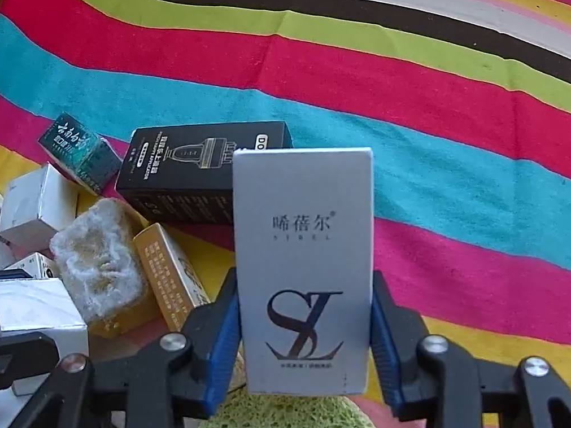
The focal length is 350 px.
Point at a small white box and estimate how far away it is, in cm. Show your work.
Pixel: (302, 205)
Endpoints: (237, 273), (371, 271)
Span in pixels = sqrt((371 - 237)^2 + (273 - 271)^2) = 134 px
Real span: about 4.0 cm
Depth = focal length * real span / span in pixels = 350 * 4.0 / 134 = 10.4 cm
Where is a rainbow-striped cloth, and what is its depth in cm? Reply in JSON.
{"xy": [547, 91], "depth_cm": 21.9}
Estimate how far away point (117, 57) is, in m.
0.276
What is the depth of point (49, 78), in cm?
26.4
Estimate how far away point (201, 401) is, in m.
0.063
